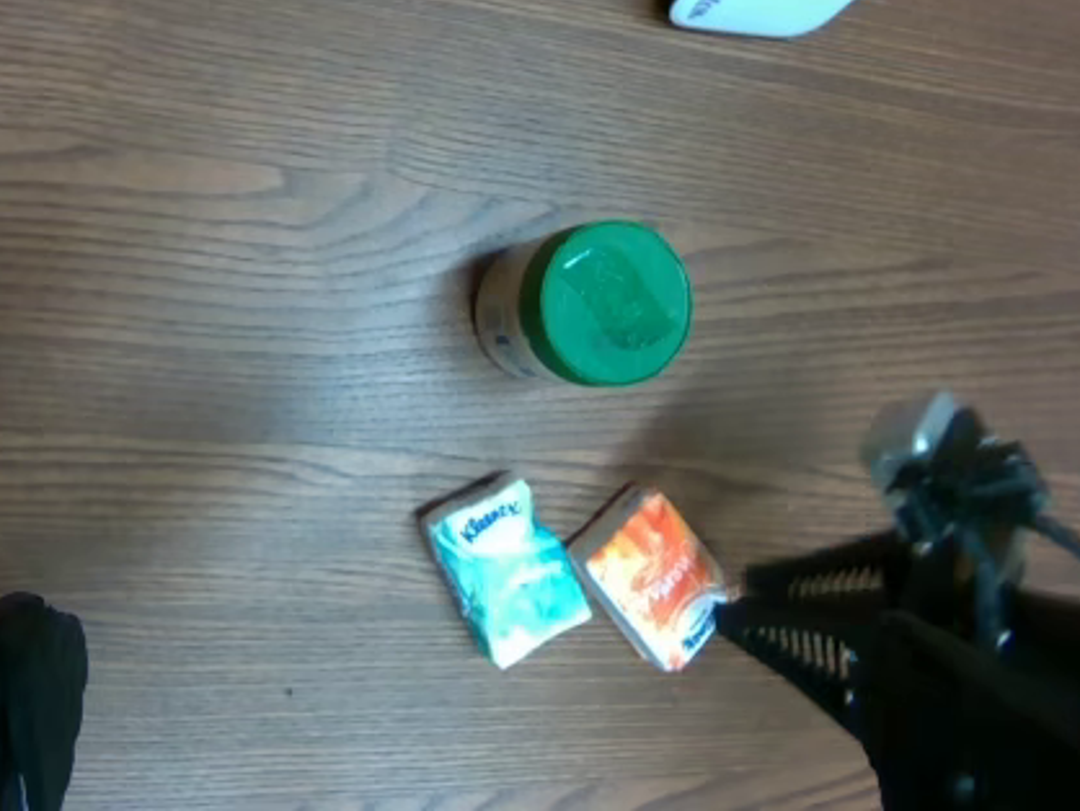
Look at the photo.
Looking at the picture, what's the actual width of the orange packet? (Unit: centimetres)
5.5 centimeters
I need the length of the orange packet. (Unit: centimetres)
7.9 centimeters
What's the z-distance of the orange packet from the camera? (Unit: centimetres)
39.2 centimeters
